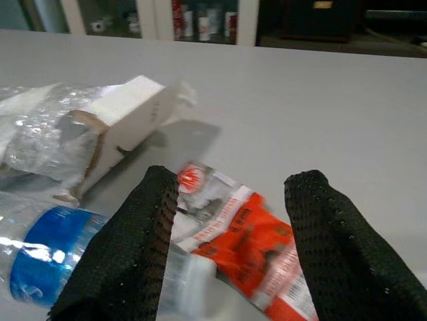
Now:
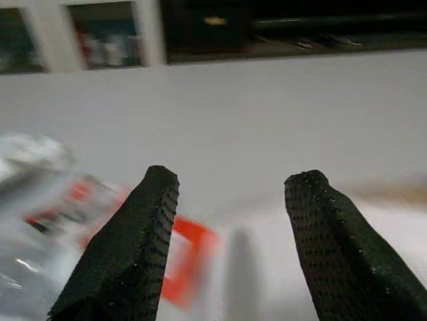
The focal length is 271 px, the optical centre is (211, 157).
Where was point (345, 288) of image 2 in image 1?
on the gripper
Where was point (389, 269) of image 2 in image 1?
on the gripper
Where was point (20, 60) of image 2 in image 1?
[118, 24]
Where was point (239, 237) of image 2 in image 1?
hidden
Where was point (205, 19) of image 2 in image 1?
[310, 2]
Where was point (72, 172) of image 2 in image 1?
[176, 152]
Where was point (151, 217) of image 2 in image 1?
on the gripper
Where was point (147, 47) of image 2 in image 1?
[241, 25]
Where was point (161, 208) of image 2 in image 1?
on the gripper
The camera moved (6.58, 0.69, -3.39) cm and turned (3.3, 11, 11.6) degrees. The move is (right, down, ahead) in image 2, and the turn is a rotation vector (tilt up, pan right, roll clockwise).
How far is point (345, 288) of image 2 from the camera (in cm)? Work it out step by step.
In image 1: it moves with the camera, so can't triangulate
Estimated depth ≈ 6.3 cm
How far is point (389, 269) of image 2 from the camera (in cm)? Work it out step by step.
In image 1: it moves with the camera, so can't triangulate
Estimated depth ≈ 5.8 cm
